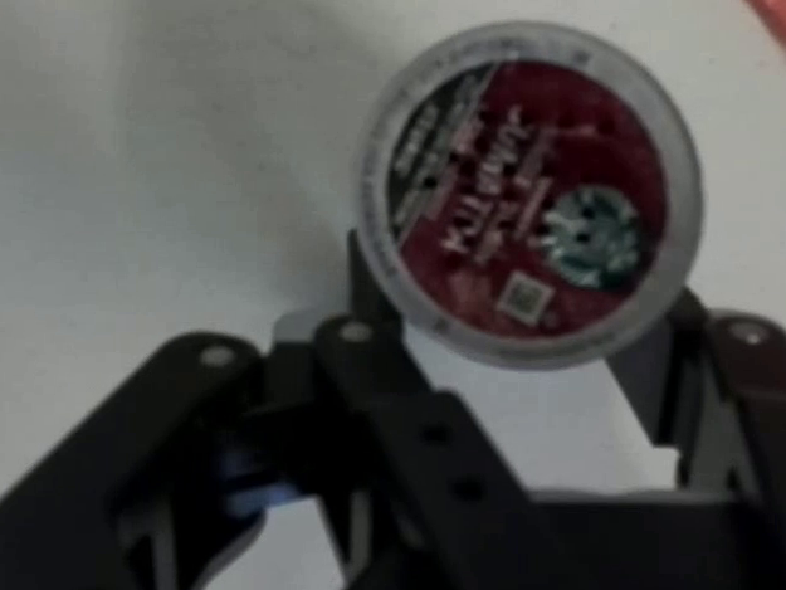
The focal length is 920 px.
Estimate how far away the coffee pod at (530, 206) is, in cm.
12.5
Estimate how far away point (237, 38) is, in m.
0.185
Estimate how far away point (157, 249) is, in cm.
18.1
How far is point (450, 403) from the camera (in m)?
0.104
